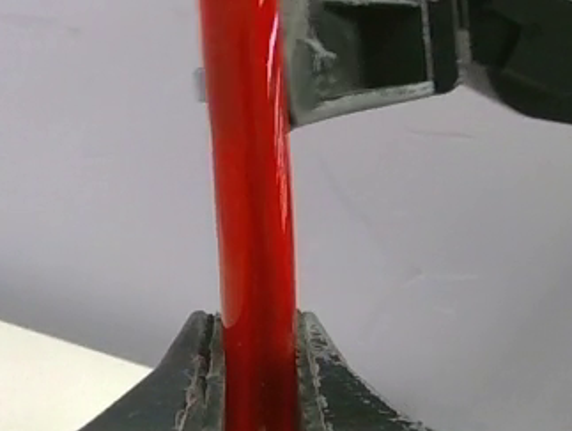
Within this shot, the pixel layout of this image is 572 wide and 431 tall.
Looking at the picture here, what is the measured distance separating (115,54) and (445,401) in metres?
0.49

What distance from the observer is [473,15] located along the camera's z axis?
0.833 feet

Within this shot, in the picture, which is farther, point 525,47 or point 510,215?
point 510,215

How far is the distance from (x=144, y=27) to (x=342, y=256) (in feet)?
0.94

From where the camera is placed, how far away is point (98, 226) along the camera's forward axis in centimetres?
68.8

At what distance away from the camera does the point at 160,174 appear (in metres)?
0.67

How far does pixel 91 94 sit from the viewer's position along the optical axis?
2.132 feet

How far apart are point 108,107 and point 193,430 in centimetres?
60.4

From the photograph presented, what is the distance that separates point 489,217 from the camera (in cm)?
67.2

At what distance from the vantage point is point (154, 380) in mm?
100

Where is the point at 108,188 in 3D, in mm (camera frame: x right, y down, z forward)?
(-174, -26, 677)

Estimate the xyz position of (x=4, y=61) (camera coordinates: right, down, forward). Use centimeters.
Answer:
(-26.3, -14.4, 64.4)

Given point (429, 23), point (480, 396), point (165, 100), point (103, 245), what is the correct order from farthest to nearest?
point (480, 396), point (103, 245), point (165, 100), point (429, 23)

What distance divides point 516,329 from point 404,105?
25.9 cm

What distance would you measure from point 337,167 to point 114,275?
25.1 centimetres

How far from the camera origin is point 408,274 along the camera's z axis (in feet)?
2.28

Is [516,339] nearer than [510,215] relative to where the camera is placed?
No

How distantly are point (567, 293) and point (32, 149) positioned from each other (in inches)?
21.43

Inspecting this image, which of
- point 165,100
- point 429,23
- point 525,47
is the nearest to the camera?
point 429,23

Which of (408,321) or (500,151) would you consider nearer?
(500,151)

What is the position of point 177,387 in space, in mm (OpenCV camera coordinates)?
(-15, 25, 98)

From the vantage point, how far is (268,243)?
10.7 centimetres

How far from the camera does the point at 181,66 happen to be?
0.64m
